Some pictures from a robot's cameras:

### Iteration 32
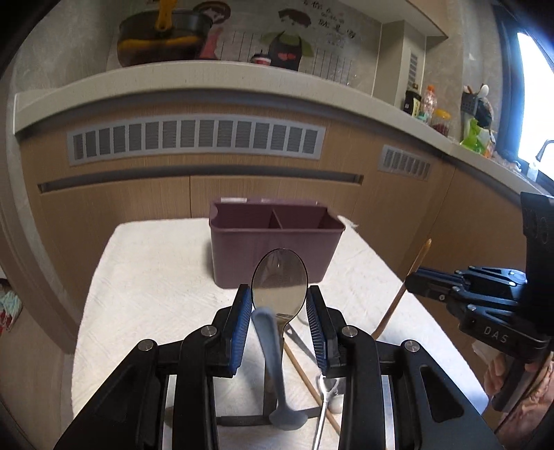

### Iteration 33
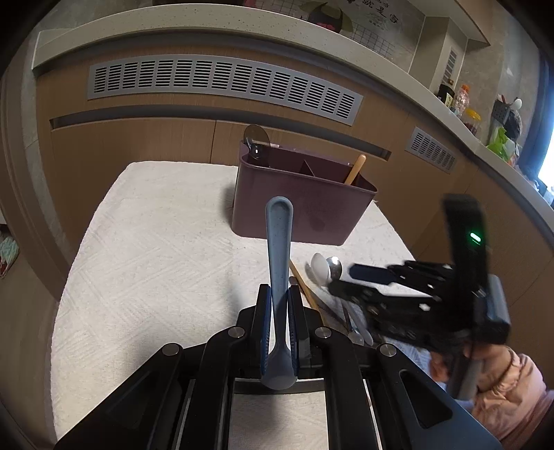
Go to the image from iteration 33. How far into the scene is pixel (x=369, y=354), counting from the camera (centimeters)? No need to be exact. Its depth is about 6 centimeters.

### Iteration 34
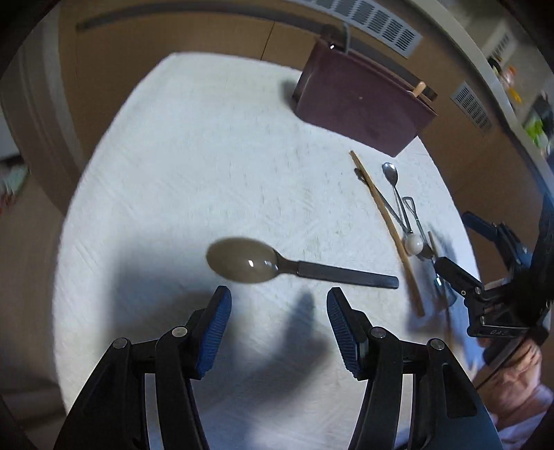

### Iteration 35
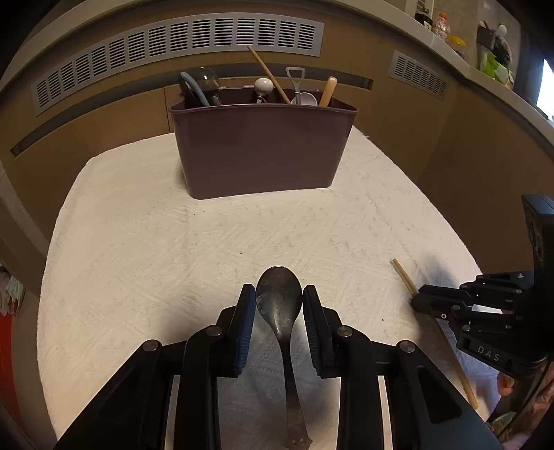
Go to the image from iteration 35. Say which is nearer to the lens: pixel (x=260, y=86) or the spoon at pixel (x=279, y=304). The spoon at pixel (x=279, y=304) is closest.
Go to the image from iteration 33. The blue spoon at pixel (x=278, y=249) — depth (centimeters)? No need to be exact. Around 9 centimeters.
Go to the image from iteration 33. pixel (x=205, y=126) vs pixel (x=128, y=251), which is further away My answer is pixel (x=205, y=126).
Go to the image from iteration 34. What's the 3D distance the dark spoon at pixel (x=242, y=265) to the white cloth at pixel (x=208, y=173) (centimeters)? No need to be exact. The distance is about 8 centimeters.
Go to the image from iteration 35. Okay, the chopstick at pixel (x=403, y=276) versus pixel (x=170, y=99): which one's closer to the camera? The chopstick at pixel (x=403, y=276) is nearer the lens.
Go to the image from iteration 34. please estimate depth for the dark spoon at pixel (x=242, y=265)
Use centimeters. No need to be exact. Looks like 14 centimeters.
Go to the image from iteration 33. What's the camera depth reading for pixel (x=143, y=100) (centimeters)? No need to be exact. 29 centimeters from the camera.
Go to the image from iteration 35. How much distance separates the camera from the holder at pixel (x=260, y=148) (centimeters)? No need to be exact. I'd estimate 20 centimeters.
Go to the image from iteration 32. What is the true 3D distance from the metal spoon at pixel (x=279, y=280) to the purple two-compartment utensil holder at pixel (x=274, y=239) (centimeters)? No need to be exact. Roughly 13 centimeters in a straight line.
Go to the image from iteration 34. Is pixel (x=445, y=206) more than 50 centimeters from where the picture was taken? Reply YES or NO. NO
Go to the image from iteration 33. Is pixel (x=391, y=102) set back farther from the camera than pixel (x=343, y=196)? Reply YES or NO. YES
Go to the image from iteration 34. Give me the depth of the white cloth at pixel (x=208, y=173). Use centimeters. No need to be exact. 16 centimeters from the camera.
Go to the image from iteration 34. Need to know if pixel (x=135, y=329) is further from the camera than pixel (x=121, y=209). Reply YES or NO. NO
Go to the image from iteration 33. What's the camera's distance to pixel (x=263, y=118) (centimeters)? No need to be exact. Around 39 centimeters.
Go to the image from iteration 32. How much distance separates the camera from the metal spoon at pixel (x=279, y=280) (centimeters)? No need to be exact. The camera is 14 centimeters from the metal spoon at pixel (x=279, y=280).
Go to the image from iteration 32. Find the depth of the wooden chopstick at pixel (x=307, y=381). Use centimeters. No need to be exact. Close to 20 centimeters.
